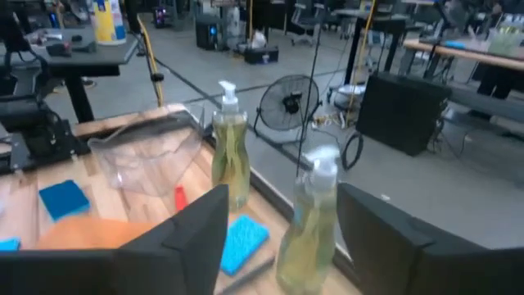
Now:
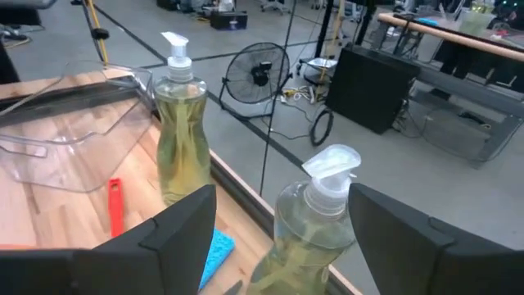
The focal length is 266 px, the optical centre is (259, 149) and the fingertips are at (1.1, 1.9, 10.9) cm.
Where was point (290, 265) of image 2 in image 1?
[305, 231]
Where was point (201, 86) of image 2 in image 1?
[244, 115]
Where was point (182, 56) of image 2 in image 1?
[232, 96]
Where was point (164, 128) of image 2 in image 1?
[218, 146]
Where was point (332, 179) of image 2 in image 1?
[325, 163]
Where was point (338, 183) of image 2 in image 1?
[329, 166]
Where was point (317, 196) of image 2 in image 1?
[317, 176]
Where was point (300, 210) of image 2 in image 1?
[308, 187]
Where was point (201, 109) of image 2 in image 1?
[243, 132]
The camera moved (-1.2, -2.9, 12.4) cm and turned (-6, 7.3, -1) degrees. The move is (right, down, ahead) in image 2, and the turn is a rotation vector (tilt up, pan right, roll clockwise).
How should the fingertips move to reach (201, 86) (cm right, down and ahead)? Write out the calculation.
In image 1: (244, 115)
Lens distortion: small
With the camera's turn undone = (244, 115) rotated by (6, -7.3, 1) degrees = (210, 85)
Shift in x = 210 − 201 = 9 px, too small to triangulate
Estimated depth ≈ 31.5 cm
Right of the camera = (x − centre x) × depth / focal length = (201 − 259) × 31.5 / 266 = -6.9 cm
Down from the camera = (y − centre y) × depth / focal length = (86 − 149) × 31.5 / 266 = -7.5 cm
Offset = (right, down, depth) − fingertips = (-6.9, -7.5, 31.5) − (1.1, 1.9, 10.9) = (-8.0, -9.4, 20.6) cm
Is that point where the fingertips would close? no
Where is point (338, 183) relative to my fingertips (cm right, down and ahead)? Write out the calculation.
In image 1: (329, 166)
Lens distortion: small
With the camera's turn undone = (329, 166) rotated by (6, -7.3, 1) degrees = (294, 139)
Shift in x = 294 − 338 = -44 px
Pixels from centre = 294 − 259 = 35 px
Depth = (focal length × move right − pixels from centre × move ahead) / shift = (266 × (-1.2) − 35 × 12.4) / (-44) = (-319.2 − 434) / (-44) = -753.2 / (-44) = 17.1 cm
Right of the camera = (x − centre x) × depth / focal length = (338 − 259) × 17.1 / 266 = 5.1 cm
Down from the camera = (y − centre y) × depth / focal length = (183 − 149) × 17.1 / 266 = 2.2 cm
Offset = (right, down, depth) − fingertips = (5.1, 2.2, 17.1) − (1.1, 1.9, 10.9) = (4.0, 0.3, 6.2) cm
Is that point where the fingertips would close? no
